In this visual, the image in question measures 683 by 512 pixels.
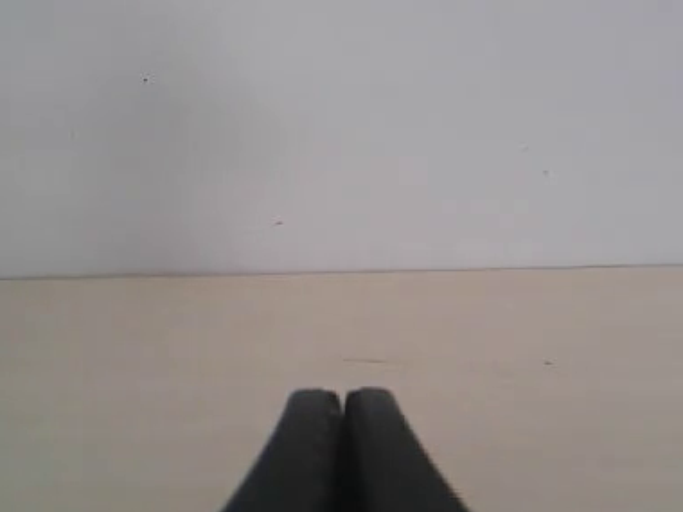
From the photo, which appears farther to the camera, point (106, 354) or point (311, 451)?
point (106, 354)

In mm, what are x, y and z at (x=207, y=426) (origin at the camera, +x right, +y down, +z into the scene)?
(-80, 102, 536)

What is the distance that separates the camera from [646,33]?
618 millimetres

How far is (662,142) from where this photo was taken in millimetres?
651

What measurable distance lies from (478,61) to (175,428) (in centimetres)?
33.1

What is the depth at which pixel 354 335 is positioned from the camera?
625 mm

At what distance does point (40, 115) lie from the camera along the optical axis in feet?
2.27

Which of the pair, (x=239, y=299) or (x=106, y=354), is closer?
(x=106, y=354)

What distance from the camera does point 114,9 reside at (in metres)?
0.65

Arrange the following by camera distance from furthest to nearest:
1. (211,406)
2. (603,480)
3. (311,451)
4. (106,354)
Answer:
(106,354) → (211,406) → (603,480) → (311,451)

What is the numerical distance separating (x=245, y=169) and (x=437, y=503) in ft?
2.02

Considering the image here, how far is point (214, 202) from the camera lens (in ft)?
2.32

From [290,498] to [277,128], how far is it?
0.60 m

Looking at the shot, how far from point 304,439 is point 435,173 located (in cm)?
58.8

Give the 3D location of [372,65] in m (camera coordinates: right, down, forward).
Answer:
(0.023, -0.141, 0.648)

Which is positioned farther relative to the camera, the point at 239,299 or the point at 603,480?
the point at 239,299

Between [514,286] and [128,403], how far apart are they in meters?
0.30

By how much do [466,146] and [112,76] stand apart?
0.28 meters

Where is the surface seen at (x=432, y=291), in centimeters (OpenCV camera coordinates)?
(6.9, 2.7, 67.8)

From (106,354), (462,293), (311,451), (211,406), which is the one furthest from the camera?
(462,293)

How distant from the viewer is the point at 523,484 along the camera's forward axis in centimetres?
46.8

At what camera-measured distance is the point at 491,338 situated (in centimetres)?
60.7

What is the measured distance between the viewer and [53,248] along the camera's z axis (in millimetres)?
739
